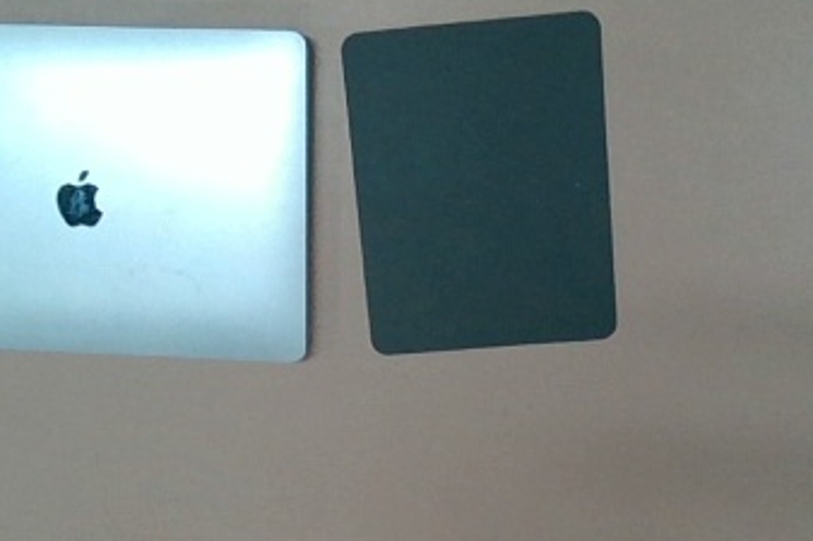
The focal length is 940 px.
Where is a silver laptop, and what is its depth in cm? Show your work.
Position in the image: (82, 191)
Edge pixels: (70, 350), (78, 28)
Apparent span = √((78 − 70)² + (350 − 28)²) = 322 px
Real span ≈ 21.1 cm
Depth = focal length × real span ÷ apparent span = 940 × 21.1 ÷ 322 = 61.6 cm
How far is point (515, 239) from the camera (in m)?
0.61
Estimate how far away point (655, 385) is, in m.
0.63
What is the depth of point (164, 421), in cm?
64.8
